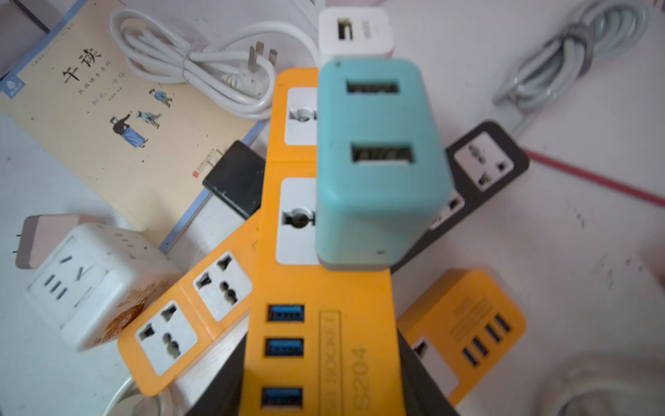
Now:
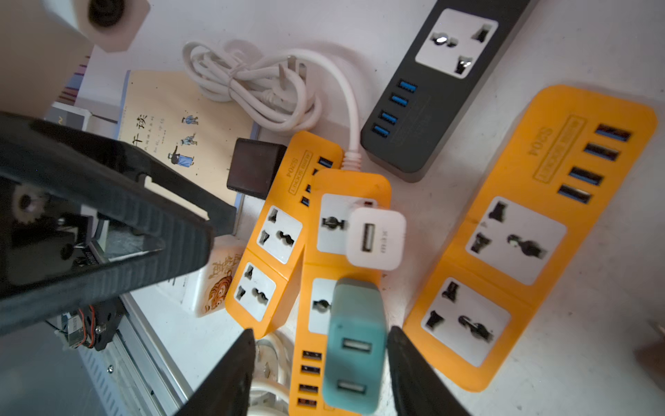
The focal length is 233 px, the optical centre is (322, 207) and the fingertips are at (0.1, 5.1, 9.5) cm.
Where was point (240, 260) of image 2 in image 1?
[163, 292]
